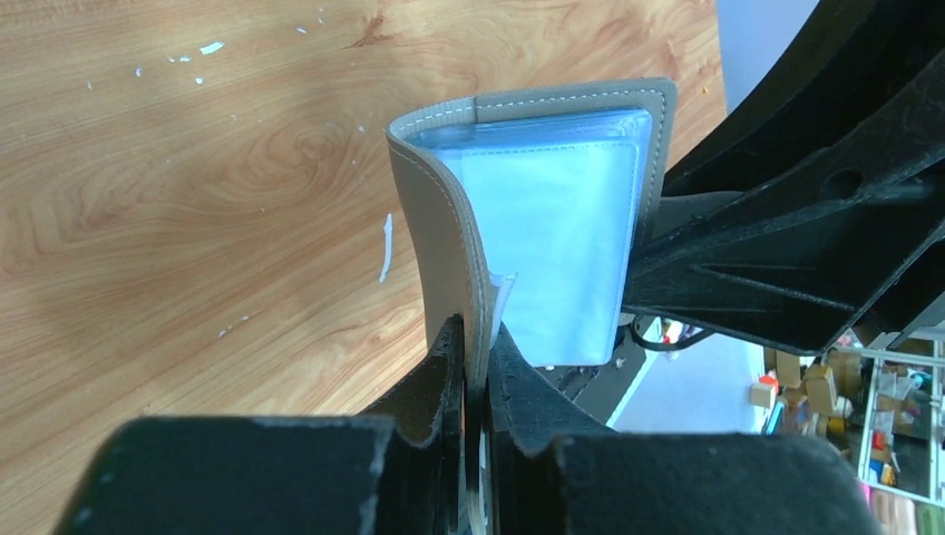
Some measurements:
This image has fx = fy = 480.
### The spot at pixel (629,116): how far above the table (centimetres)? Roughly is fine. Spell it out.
thirteen centimetres

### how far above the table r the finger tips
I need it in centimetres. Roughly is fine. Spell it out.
nine centimetres

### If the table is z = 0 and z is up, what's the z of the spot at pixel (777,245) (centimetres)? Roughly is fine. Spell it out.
sixteen centimetres

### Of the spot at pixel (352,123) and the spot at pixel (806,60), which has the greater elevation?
the spot at pixel (806,60)

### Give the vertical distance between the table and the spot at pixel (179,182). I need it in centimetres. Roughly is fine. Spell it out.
zero centimetres

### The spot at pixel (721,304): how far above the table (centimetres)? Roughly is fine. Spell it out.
fourteen centimetres

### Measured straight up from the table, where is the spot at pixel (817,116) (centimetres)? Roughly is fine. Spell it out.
seventeen centimetres

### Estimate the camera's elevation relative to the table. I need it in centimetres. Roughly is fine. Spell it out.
nineteen centimetres

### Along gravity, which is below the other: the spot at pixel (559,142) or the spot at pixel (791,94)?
the spot at pixel (559,142)

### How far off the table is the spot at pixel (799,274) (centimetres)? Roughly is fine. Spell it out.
sixteen centimetres

